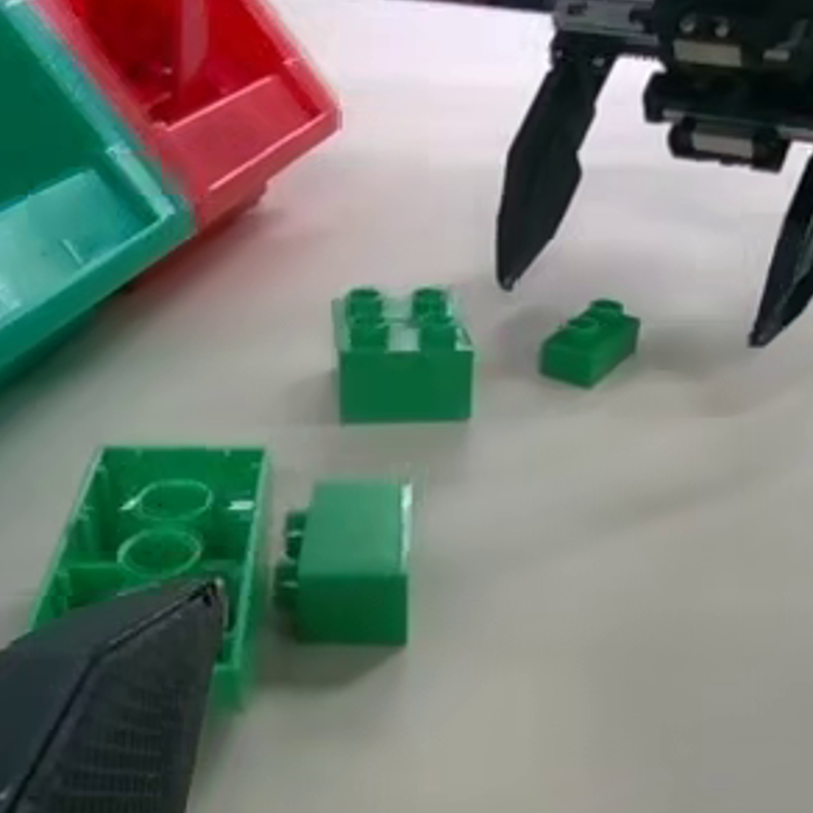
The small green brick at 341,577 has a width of 2.3cm.
